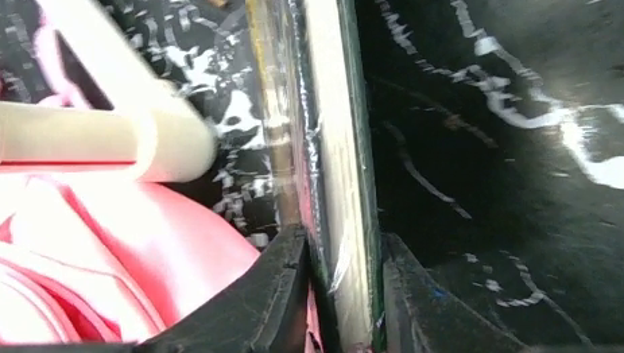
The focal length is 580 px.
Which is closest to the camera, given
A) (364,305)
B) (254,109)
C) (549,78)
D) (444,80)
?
(364,305)

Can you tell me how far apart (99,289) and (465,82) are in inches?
6.61

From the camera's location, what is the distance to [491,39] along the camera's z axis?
0.222 m

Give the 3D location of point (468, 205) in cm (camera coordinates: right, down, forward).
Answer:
(6.2, 1.1, 22.6)

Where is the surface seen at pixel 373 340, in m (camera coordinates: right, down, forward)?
(0.013, 0.033, 0.117)

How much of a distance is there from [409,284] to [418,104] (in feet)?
0.479

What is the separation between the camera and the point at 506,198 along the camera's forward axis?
0.218 meters

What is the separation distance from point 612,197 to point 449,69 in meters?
0.079

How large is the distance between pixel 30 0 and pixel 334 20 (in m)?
0.317

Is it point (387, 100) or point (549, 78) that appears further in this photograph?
point (387, 100)

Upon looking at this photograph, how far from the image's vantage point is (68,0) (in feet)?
1.048

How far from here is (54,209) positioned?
0.278 m

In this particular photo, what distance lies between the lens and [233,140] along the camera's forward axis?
0.945 ft

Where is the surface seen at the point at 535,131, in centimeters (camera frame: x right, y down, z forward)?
(8.4, -1.7, 21.3)

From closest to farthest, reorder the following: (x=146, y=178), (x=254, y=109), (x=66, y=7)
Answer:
(x=146, y=178) < (x=254, y=109) < (x=66, y=7)

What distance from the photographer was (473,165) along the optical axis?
8.86 inches

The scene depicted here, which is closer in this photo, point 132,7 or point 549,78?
point 549,78

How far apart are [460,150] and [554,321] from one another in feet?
0.241

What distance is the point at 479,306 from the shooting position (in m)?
0.224

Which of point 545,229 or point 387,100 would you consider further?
point 387,100

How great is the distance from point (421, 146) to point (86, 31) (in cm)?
18.7

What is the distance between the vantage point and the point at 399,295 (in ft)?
0.321

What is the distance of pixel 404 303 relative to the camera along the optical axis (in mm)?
94
